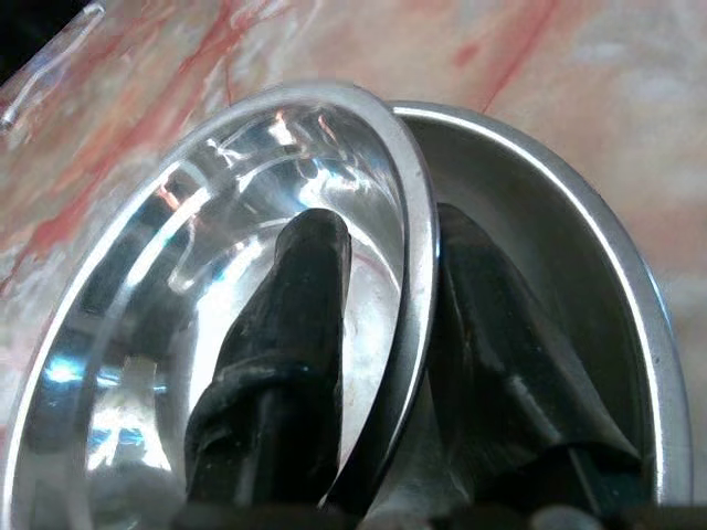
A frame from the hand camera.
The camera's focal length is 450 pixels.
[request] Need depth of the spot at (x=127, y=67) from the camera.
[reply] 443 millimeters
[request] Need depth of the plate @ (x=586, y=232) from the camera.
[reply] 101 millimeters
[request] Need depth of the bowl @ (x=198, y=220) from the camera.
[reply] 167 millimeters
[request] Need depth of the spot at (x=256, y=53) from the camera.
[reply] 304 millimeters
[request] Need depth of the spot at (x=411, y=262) from the camera.
[reply] 73 millimeters
[request] Need depth of the spot at (x=20, y=154) from the camera.
[reply] 476 millimeters
